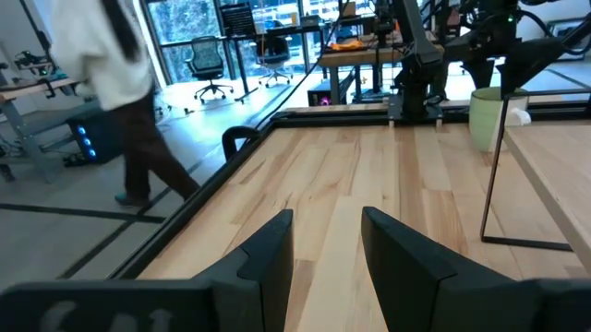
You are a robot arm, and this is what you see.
Input: Depth to point (315,254), please.
Output: 38.1 cm
Input: Tell me the distance between point (489,133) and point (246,72).
Output: 492.9 cm
Input: How far from the camera would you say point (355,160) is?
Output: 59.7 cm
Input: how far away is point (102,275) from the camera in this shot
Output: 155.6 cm
Input: Tell me if point (246,72) is farther away than point (489,133).
Output: yes
Input: For point (235,192) and point (393,231), whose distance to the camera is larger?
Output: point (235,192)
